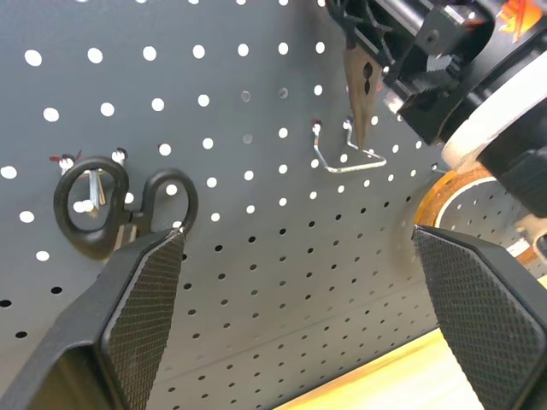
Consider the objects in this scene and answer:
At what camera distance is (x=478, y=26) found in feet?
0.340

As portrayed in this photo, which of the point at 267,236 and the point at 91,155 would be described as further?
the point at 267,236

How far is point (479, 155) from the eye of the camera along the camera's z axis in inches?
4.69

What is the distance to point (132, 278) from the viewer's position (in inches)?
2.78

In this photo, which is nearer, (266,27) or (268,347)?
(266,27)

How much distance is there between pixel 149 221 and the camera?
0.181m

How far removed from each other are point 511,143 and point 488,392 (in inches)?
3.05

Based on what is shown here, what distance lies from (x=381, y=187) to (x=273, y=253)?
96mm

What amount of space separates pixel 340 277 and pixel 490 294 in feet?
0.717

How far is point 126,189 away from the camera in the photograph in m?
0.169

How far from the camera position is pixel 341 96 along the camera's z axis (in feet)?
0.681

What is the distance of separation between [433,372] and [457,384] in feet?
0.077

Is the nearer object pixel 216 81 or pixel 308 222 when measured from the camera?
pixel 216 81

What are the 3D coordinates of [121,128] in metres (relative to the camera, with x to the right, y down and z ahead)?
(-0.074, -0.038, 0.163)

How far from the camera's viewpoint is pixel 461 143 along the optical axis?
0.380 feet

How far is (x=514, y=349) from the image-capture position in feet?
0.207

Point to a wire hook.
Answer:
(349, 168)

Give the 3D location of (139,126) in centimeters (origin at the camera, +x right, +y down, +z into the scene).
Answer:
(-6.6, -4.0, 16.6)
